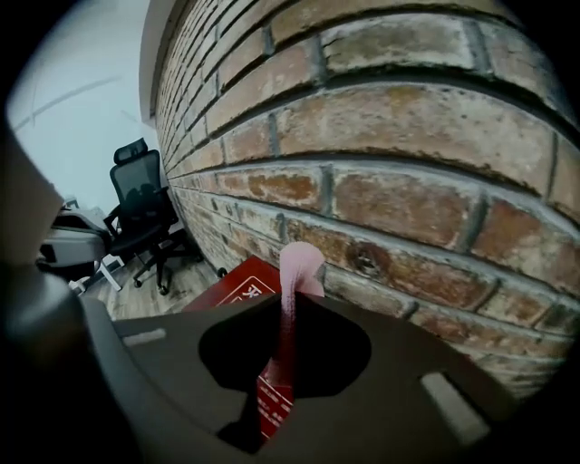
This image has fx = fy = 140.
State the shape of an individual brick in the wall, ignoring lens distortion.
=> Rectangular
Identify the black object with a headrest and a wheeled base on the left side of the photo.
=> It is an office chair.
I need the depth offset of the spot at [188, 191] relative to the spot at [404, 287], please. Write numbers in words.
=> forty-one centimetres
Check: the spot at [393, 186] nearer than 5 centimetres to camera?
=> no
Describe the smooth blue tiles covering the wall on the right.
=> The wall on the right is not covered in smooth blue tiles; it has rough reddish-brown bricks with grey mortar.
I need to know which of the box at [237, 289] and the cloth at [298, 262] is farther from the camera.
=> the box
